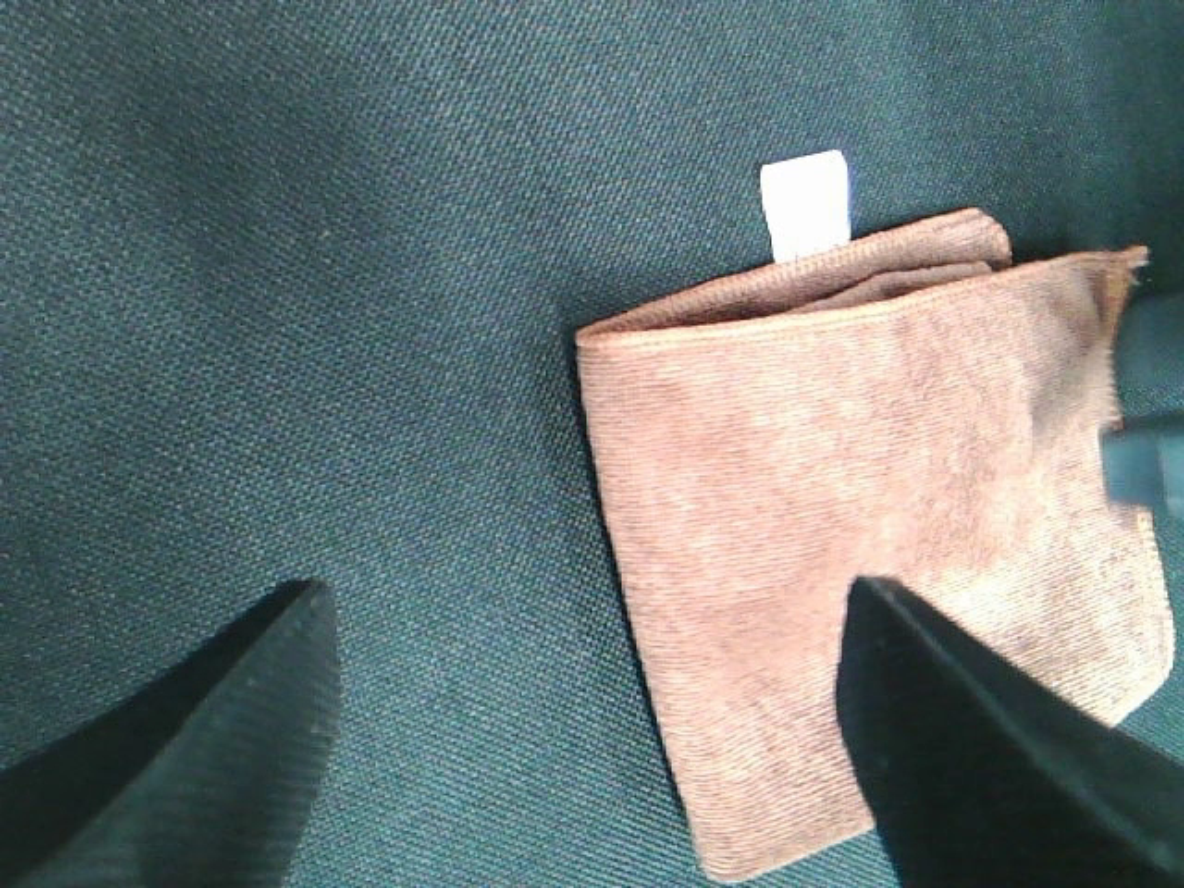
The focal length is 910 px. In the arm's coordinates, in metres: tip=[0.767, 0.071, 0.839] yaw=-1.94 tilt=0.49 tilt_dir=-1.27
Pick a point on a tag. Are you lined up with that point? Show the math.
Tag: pixel (803, 204)
Spot straight below the gripper: (405, 502)
Offset right in the picture ≈ 0.114 m
Offset up in the picture ≈ 0.079 m
Picture right, in the arm's axes = (cos(yaw), sin(yaw)) = (cos(-1.94), sin(-1.94)) = (-0.361, -0.933)
Picture up, in the arm's axes = (-sin(yaw), cos(yaw)) = (0.933, -0.361)
Move = offset right * picture right + offset up * picture up = 0.114 * (-0.361, -0.933) + 0.079 * (0.933, -0.361) = (0.033, -0.135) m
New position = tip + move = (0.767, 0.071) + (0.033, -0.135) = (0.800, -0.064) m
Distance to move = sqrt(0.033^2 + (-0.135)^2) = 0.139 m
Lined up (within 0.02 m)? 0.139 >= 0.02, so no
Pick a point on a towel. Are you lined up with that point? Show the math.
Towel: pixel (870, 535)
Spot straight below the gripper: (405, 502)
Offset right in the picture ≈ 0.126 m
Offset up in the picture ≈ -0.013 m
Picture right, in the arm's axes = (cos(yaw), sin(yaw)) = (cos(-1.94), sin(-1.94)) = (-0.361, -0.933)
Picture up, in the arm's axes = (-sin(yaw), cos(yaw)) = (0.933, -0.361)
Move = offset right * picture right + offset up * picture up = 0.126 * (-0.361, -0.933) + (-0.013) * (0.933, -0.361) = (-0.058, -0.113) m
New position = tip + move = (0.767, 0.071) + (-0.058, -0.113) = (0.709, -0.042) m
Distance to move = sqrt((-0.058)^2 + (-0.113)^2) = 0.127 m
Lined up (within 0.02 m)? 0.127 >= 0.02, so no
